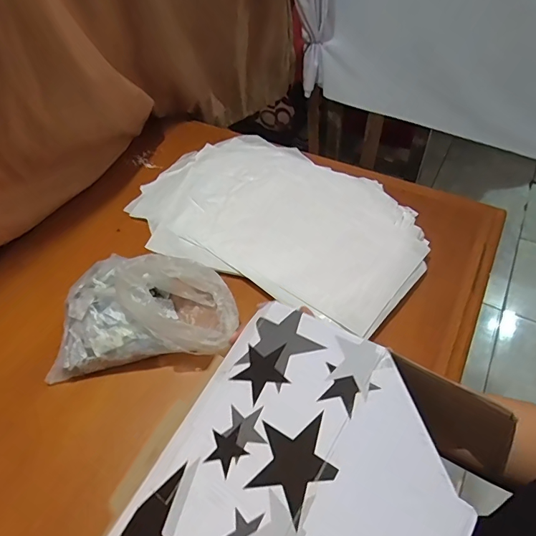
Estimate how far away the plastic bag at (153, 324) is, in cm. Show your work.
Opposite edges: (60, 342), (238, 309)
Physical size ≈ 26.2 cm
Size in the image = √((238 - 60)² + (342 - 309)²) = 181 px
Focal length ≈ 420 px
Depth = focal length · physical size / size in the image = 420 · 26.2 / 181 = 60.8 cm
